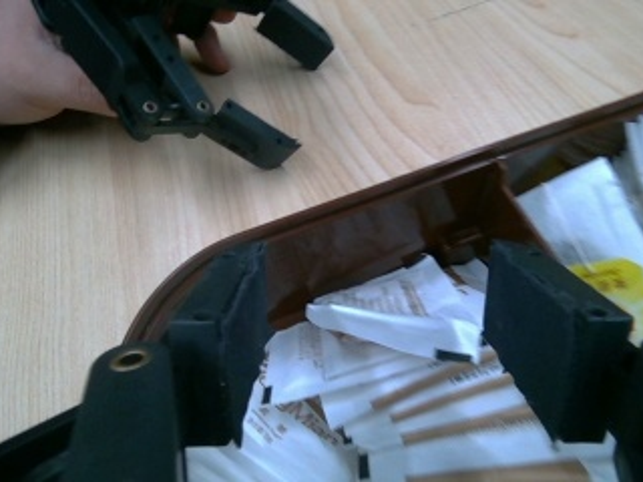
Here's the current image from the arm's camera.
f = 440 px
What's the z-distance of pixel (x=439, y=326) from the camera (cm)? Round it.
11 cm
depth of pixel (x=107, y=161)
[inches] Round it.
10 in
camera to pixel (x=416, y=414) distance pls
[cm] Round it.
12 cm
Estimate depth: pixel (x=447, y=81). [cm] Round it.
24 cm
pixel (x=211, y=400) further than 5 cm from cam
Yes
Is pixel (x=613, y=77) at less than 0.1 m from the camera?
No
